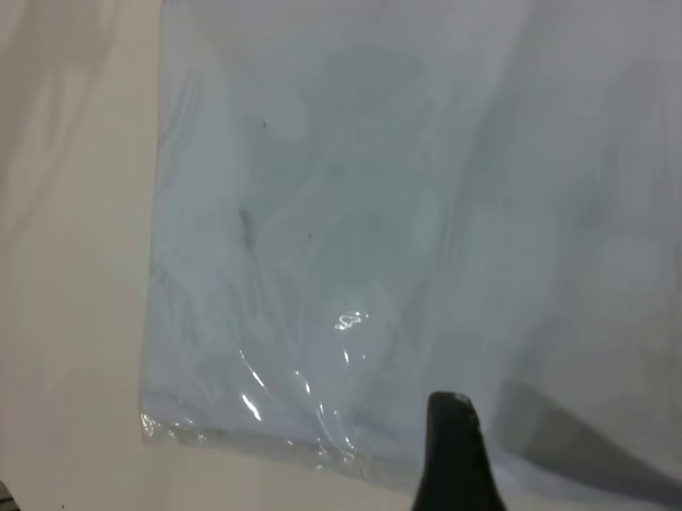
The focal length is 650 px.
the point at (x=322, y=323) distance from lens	8 inches
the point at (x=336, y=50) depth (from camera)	8 inches
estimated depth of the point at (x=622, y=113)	5 inches
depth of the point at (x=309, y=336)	8 inches
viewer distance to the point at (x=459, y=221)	6 inches
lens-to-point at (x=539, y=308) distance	6 inches
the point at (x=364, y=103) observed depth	7 inches
